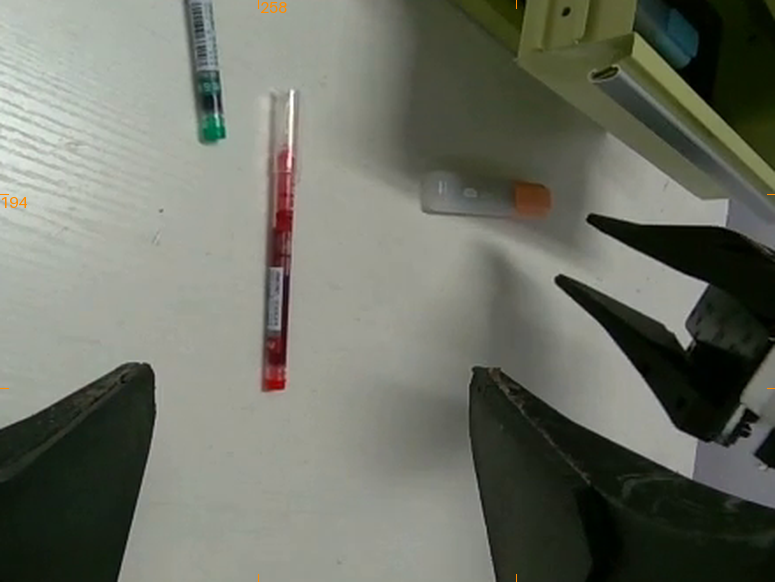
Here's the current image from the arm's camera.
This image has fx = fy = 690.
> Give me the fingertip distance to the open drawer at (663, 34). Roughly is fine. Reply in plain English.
Right now, the open drawer at (663, 34) is 34 cm from the gripper tips.
